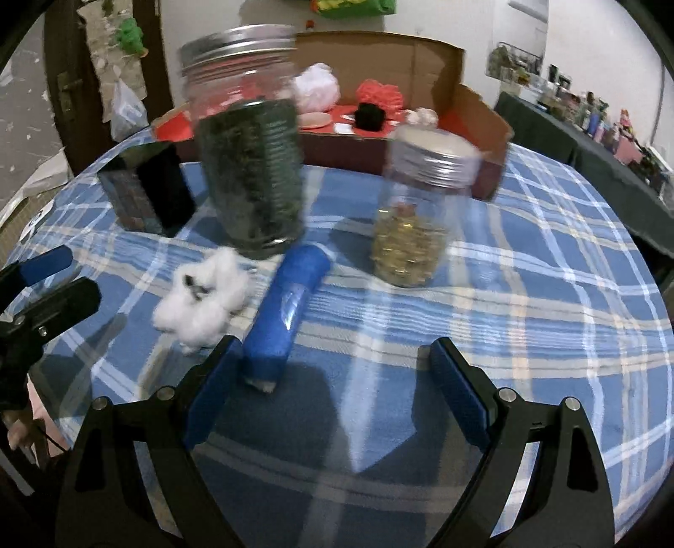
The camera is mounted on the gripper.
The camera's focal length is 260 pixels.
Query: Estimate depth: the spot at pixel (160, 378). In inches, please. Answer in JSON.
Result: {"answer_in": 4.0}
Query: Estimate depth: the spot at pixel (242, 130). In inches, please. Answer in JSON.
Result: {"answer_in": 3.8}
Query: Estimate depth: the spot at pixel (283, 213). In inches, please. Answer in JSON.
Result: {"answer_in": 5.4}
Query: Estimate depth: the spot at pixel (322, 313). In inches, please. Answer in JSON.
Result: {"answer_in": 5.1}
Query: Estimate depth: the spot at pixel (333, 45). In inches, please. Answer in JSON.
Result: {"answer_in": 12.0}
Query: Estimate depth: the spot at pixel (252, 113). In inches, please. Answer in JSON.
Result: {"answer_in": 3.7}
